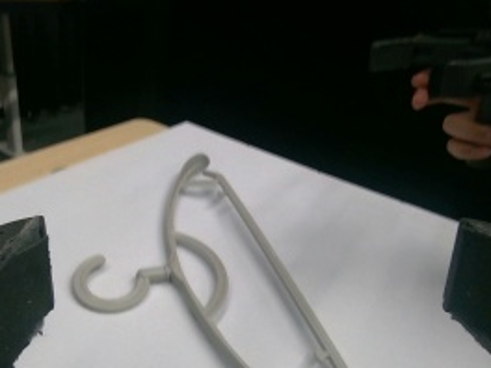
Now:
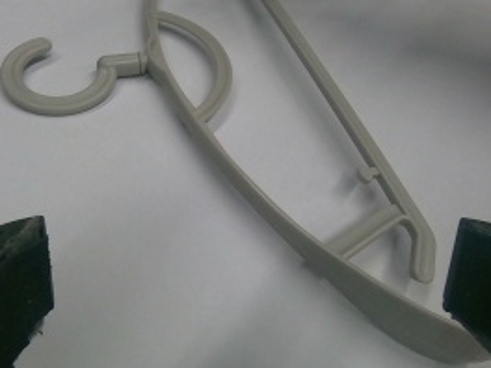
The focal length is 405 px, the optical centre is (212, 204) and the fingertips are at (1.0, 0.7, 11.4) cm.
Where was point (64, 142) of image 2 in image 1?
[115, 333]
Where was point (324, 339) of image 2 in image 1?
out of view
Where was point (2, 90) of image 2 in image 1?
[73, 293]
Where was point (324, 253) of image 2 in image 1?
out of view
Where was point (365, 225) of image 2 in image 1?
out of view
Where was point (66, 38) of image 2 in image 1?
[115, 254]
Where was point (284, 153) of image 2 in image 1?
[265, 340]
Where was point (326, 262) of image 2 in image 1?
out of view
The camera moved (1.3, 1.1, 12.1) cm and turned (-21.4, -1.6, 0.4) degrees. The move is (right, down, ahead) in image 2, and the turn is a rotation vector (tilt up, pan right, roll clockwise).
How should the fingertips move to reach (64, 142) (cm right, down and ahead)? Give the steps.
Same point in image 1: (115, 333)
Lens distortion: small
Corrected for the turn = (115, 333) rotated by (21.4, 1.6, -0.4) degrees = (131, 178)
Shift in x = 131 - 64 = 67 px
Pixels from centre = 131 - 212 = -81 px
Depth = (focal length * move right - pixels from centre * move ahead) / shift = (405 * 1.3 - (-81) * 12.1) / 67 = (526.5 - (-980.1)) / 67 = 1506.6 / 67 = 22.5 cm
Right of the camera = (x - centre x) * depth / focal length = (64 - 212) * 22.5 / 405 = -8.2 cm
Down from the camera = (y - centre y) * depth / focal length = (142 - 204) * 22.5 / 405 = -3.4 cm
From the fingertips = (right, down, depth) - fingertips = (-8.2, -3.4, 22.5) - (1.0, 0.7, 11.4) = (-9.2, -4.1, 11.1) cm
If I closed now, would that point be between the fingertips? no
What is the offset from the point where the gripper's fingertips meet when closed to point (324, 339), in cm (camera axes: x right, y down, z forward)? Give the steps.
Same point in image 1: out of view, so can't triangulate
Depth ~ 16.9 cm
Right of the camera = (x - centre x) * depth / focal length = (324 - 212) * 16.9 / 405 = 4.7 cm
Down from the camera = (y - centre y) * depth / focal length = (339 - 204) * 16.9 / 405 = 5.6 cm
From the fingertips = (right, down, depth) - fingertips = (4.7, 5.6, 16.9) - (1.0, 0.7, 11.4) = (3.7, 4.9, 5.5) cm
If I closed now, would that point be between the fingertips? no
